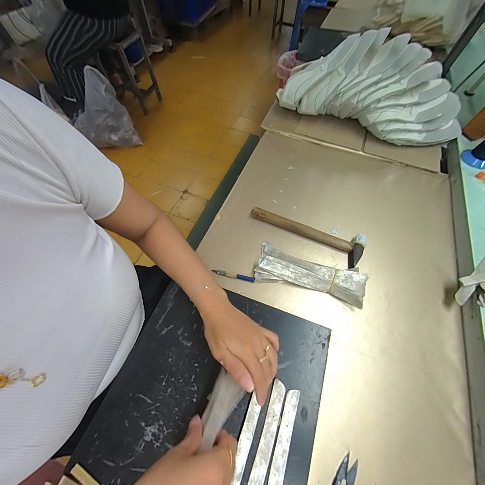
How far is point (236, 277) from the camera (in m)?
0.422
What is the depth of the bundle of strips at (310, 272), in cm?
41.8
